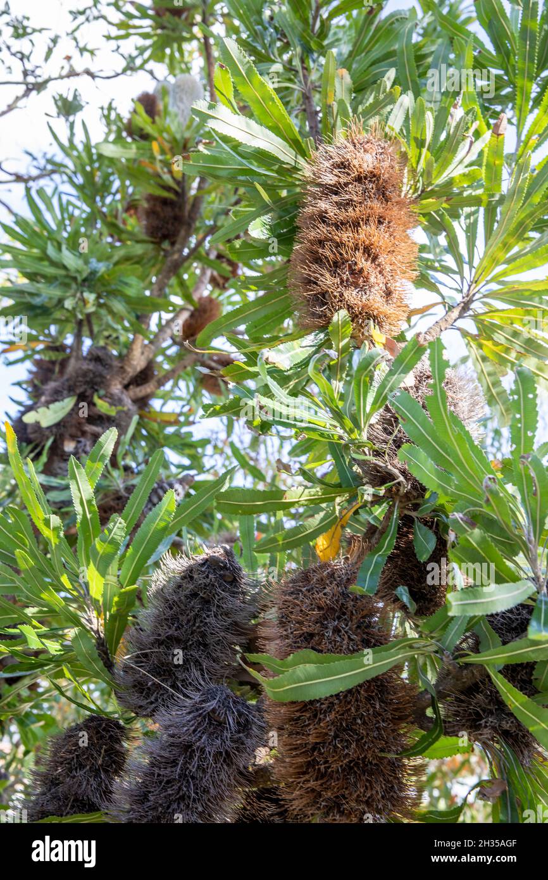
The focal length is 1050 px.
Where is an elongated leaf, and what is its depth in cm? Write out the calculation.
Position in the image: (340, 672)
Edges: (266, 692), (433, 646)
Apparent size = sqrt((433 - 266)**2 + (692 - 646)**2) = 173 px
Actual size ~ 9.9 cm
Depth = focal length * actual size / apparent size = 1050 * 9.9 / 173 = 60.1 cm
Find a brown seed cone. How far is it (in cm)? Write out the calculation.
Position in the image: (344, 720)
Edges: (316, 565), (358, 822)
Apparent size = sqrt((358 - 316)**2 + (822 - 565)**2) = 260 px
Actual size ~ 15.8 cm
Depth = focal length * actual size / apparent size = 1050 * 15.8 / 260 = 63.8 cm
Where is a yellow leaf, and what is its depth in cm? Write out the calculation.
Position in the image: (333, 536)
Edges: (320, 558), (357, 501)
Apparent size = sqrt((357 - 320)**2 + (558 - 501)**2) = 68 px
Actual size ~ 4.9 cm
Depth = focal length * actual size / apparent size = 1050 * 4.9 / 68 = 75.7 cm
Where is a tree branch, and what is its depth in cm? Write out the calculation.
Position in the image: (448, 318)
Edges: (421, 343), (475, 292)
Apparent size = sqrt((475 - 421)**2 + (343 - 292)**2) = 74 px
Actual size ~ 5.9 cm
Depth = focal length * actual size / apparent size = 1050 * 5.9 / 74 = 83.7 cm
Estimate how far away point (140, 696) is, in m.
0.755
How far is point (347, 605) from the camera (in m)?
0.663
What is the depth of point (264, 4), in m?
0.999
